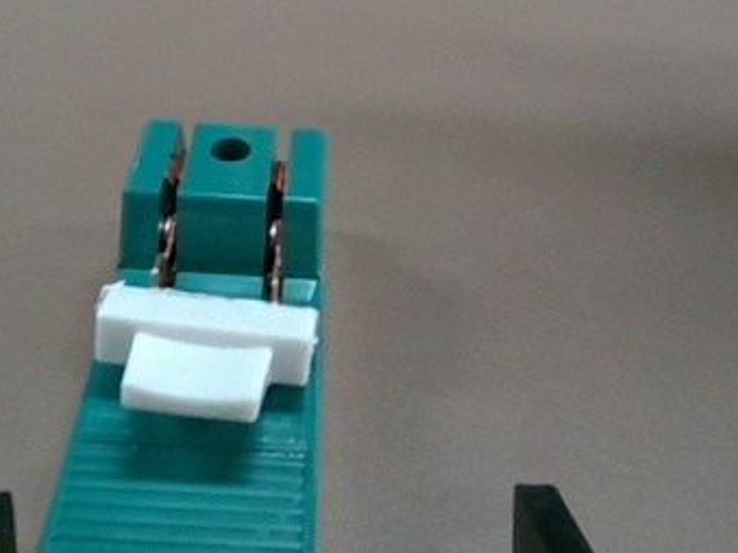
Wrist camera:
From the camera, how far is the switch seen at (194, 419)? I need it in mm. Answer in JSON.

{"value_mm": 144}

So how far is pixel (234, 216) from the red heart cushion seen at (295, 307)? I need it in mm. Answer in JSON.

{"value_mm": null}

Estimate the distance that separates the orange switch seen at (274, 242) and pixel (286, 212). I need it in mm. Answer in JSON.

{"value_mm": null}

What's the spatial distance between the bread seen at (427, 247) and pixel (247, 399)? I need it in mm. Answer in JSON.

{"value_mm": null}

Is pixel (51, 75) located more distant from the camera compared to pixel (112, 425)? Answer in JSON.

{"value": true}

